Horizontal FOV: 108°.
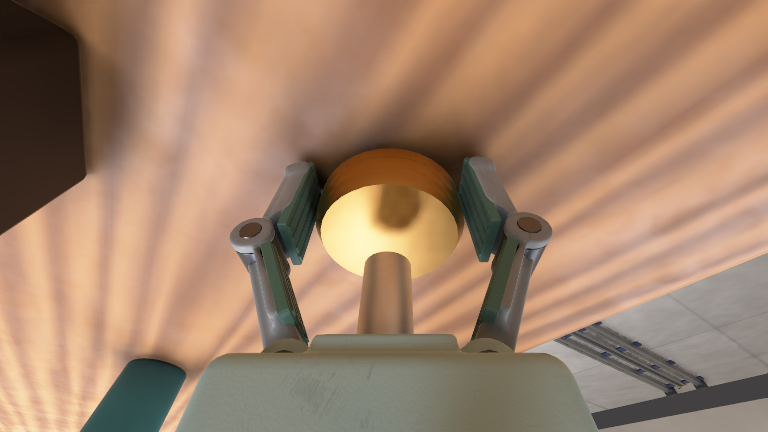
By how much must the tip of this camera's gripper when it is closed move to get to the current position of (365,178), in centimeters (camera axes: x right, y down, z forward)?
(-1.0, -0.3, -2.1)

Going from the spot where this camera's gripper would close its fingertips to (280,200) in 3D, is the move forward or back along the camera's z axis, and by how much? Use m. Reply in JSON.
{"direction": "back", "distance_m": 0.023}

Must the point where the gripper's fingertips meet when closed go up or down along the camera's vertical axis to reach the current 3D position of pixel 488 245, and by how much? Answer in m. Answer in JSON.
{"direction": "down", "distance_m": 0.023}

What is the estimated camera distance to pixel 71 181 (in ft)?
0.46

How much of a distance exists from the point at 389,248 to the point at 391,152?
4.6 cm

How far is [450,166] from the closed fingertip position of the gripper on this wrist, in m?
0.03

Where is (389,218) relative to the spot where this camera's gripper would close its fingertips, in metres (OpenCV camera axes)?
(0.000, 0.013, -0.011)

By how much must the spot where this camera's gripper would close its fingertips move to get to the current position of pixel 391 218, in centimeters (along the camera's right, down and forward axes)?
(0.1, 1.3, -1.1)

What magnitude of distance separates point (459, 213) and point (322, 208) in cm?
6.1

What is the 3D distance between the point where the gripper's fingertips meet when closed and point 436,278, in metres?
0.09

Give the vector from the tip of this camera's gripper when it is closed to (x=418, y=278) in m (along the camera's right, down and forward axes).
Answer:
(0.022, 0.056, 0.064)

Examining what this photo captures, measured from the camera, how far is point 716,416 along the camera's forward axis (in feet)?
8.21

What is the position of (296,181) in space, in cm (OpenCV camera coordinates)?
(-3.8, -1.5, 12.3)

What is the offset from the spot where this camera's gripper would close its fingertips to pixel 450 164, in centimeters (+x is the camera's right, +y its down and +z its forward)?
(3.0, -1.3, 0.3)

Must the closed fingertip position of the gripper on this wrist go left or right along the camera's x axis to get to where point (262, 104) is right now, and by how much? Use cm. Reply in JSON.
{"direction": "left", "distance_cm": 5.5}

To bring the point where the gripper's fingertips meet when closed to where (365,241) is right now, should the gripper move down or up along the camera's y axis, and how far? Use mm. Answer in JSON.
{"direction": "down", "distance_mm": 24}

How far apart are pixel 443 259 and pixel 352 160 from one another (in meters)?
0.07

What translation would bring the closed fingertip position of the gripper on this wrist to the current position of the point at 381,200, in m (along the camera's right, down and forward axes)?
(-0.003, 0.006, -0.018)

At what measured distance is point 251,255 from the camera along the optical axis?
98 millimetres

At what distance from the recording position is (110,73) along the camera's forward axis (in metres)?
0.12
